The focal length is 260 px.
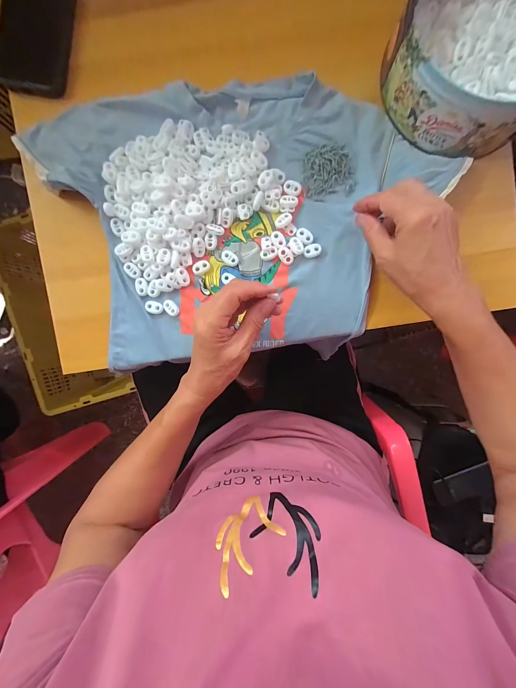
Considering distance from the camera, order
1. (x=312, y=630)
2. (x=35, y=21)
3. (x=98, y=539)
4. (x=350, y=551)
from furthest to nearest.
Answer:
(x=35, y=21) > (x=98, y=539) > (x=350, y=551) > (x=312, y=630)

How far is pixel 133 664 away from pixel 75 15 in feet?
2.00

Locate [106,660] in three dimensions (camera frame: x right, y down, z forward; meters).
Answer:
(-0.088, 0.184, 0.152)

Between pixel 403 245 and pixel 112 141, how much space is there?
1.172ft

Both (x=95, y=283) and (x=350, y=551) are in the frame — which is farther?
(x=95, y=283)

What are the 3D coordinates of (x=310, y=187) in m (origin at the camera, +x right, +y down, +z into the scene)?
(0.065, -0.194, 0.323)

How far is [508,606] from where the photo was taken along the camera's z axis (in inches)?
6.46

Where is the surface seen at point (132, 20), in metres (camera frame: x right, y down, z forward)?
(-0.164, -0.422, 0.342)

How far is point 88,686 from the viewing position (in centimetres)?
14.5

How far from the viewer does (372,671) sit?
5.45 inches

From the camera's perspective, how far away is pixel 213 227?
1.052ft

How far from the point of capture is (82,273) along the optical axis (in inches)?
14.73

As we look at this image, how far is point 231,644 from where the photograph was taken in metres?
0.15

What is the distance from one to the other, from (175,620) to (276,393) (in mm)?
390

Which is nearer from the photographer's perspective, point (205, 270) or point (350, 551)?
point (350, 551)

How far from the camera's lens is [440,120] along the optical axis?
0.915ft

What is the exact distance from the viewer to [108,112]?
315 millimetres

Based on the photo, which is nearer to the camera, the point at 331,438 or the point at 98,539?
the point at 98,539

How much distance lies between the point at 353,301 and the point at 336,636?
0.29 meters

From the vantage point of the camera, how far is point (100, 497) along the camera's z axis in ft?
0.98

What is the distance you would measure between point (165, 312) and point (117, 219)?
0.12 metres

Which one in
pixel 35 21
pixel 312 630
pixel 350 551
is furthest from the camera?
pixel 35 21

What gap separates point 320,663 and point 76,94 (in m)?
0.60
